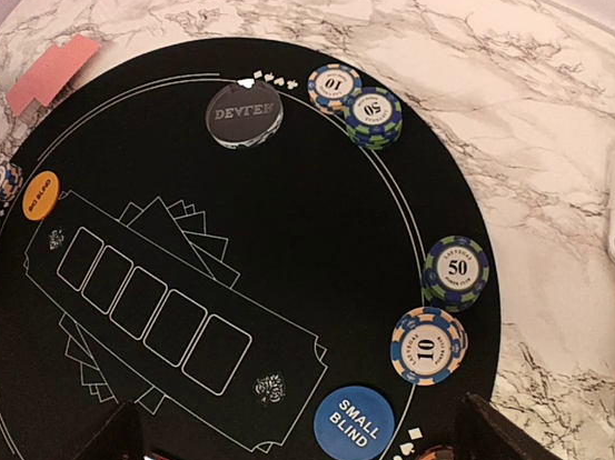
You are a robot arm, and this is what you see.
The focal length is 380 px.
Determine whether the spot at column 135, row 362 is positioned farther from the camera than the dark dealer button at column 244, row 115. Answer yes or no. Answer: no
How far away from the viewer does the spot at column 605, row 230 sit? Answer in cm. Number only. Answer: 22.5
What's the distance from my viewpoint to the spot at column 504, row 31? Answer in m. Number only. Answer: 0.288
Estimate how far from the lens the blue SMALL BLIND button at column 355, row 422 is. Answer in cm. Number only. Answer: 20.9
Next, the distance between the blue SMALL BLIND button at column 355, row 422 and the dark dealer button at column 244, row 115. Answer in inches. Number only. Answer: 8.9
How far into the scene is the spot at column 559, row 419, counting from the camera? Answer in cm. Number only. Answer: 19.3
